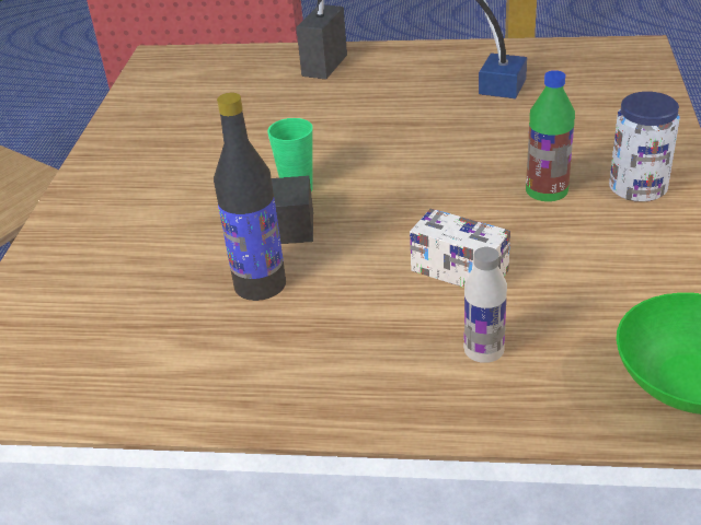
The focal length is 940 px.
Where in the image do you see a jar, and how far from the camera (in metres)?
(644, 146), 1.381 metres

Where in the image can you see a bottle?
(550, 141)

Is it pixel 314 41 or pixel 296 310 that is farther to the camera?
pixel 314 41

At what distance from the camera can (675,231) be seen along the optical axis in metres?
1.384

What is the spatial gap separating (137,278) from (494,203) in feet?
1.839

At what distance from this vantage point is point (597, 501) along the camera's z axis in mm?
808

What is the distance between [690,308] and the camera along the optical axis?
3.909ft

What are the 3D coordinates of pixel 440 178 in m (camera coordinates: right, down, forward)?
(0.148, -0.138, 1.538)

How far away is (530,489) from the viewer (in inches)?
31.79

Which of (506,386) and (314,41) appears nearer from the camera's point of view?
(506,386)

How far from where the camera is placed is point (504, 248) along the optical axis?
1.293 m

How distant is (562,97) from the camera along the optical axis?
54.11 inches

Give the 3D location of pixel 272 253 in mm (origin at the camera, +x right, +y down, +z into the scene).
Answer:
(-108, -13, 1289)

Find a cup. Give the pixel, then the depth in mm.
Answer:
[292, 151], 1459 mm

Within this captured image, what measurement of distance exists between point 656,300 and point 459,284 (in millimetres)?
269

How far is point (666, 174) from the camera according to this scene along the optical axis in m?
1.423

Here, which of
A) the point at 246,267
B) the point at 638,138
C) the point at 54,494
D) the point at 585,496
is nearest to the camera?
the point at 585,496

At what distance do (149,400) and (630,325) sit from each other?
0.612 m

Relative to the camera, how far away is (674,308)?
1193 mm

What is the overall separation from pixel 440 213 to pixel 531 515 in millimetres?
586
